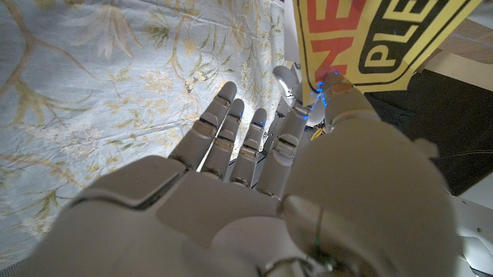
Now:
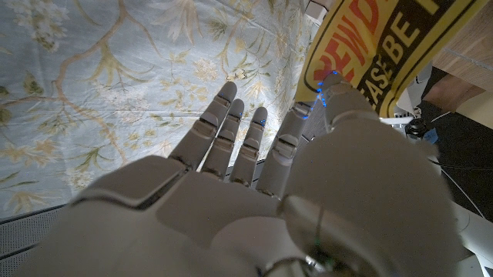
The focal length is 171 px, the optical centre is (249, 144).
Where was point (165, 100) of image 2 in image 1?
[119, 122]
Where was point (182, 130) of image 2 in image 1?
[150, 147]
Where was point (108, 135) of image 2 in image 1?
[63, 174]
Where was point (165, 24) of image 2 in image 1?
[90, 42]
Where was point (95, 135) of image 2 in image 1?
[46, 178]
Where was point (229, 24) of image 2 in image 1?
[172, 26]
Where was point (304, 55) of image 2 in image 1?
[270, 42]
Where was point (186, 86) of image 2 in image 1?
[140, 103]
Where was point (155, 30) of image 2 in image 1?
[80, 51]
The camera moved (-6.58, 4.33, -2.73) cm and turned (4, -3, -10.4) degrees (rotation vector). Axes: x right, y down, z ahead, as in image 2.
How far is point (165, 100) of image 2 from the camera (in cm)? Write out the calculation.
Match in image 1: (119, 122)
Lens distortion: small
Corrected for the turn = (119, 122) rotated by (-4, 3, 10.4) degrees = (139, 113)
Disparity in x = 139 - 165 = -26 px
Pixels from centre = 139 - 249 = -110 px
Depth = (focal length · move right - pixels from centre · move ahead) / disparity = (171 · (-6.58) - (-110) · (-2.73)) / (-26) = (-1125.18 - 300.3) / (-26) = -1425.48 / (-26) = 54.8 cm
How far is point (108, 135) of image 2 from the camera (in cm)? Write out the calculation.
Match in image 1: (63, 174)
Lens distortion: small
Corrected for the turn = (63, 174) rotated by (-4, 3, 10.4) degrees = (77, 152)
Disparity in x = 77 - 108 = -31 px
Pixels from centre = 77 - 249 = -172 px
Depth = (focal length · move right - pixels from centre · move ahead) / disparity = (171 · (-6.58) - (-172) · (-2.73)) / (-31) = (-1125.18 - 469.56) / (-31) = -1594.74 / (-31) = 51.4 cm
